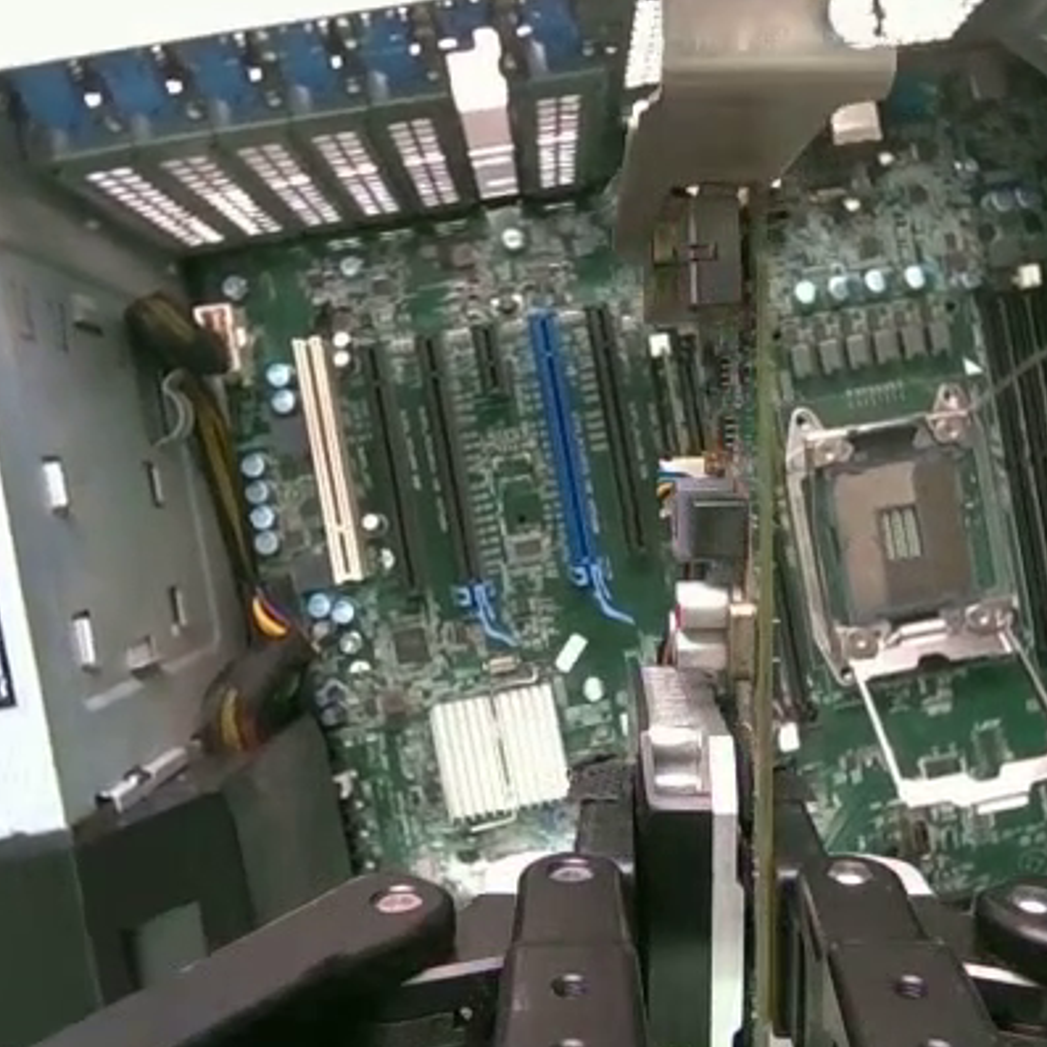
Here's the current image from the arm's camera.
Is the gripper opening of 5 cm too narrow to fit around the CPU socket? Yes
Find the motherboard at <494, 499> in the image. Is the CPU socket to the right or left of it? Right
